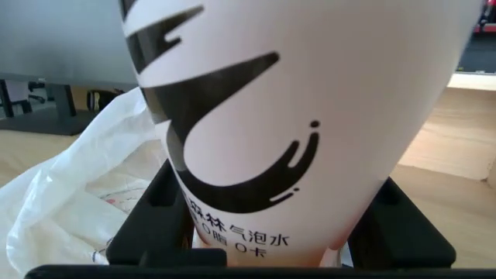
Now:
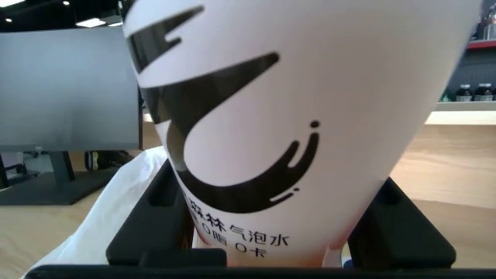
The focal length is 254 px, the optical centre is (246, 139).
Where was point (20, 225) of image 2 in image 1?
[23, 147]
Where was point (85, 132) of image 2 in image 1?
[86, 68]
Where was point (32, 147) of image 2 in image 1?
[36, 78]
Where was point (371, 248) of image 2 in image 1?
on the gripper
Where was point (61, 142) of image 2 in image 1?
[63, 76]
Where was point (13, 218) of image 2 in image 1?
[17, 141]
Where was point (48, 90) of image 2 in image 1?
[51, 22]
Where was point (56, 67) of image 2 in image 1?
out of view
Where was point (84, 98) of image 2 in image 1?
[87, 34]
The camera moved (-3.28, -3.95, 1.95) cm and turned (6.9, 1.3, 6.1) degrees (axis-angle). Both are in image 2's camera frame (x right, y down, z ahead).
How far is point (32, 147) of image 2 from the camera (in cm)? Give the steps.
Match in image 1: (36, 78)
Lens distortion: small
Without the rotation = (36, 78) rotated by (-6.9, -1.3, -6.1) degrees = (26, 131)
Disparity in y = 131 - 147 = -16 px
Pixels from centre = 131 - 139 = -8 px
Depth = (focal length × move down - pixels from centre × move ahead) / disparity = (254 × (-3.95) - (-8) × 1.95) / (-16) = (-1003.3 - (-15.6)) / (-16) = -987.7 / (-16) = 61.7 cm
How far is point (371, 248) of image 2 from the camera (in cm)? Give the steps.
Match in image 1: it moves with the camera, so can't triangulate
Depth by eye ≈ 7.5 cm
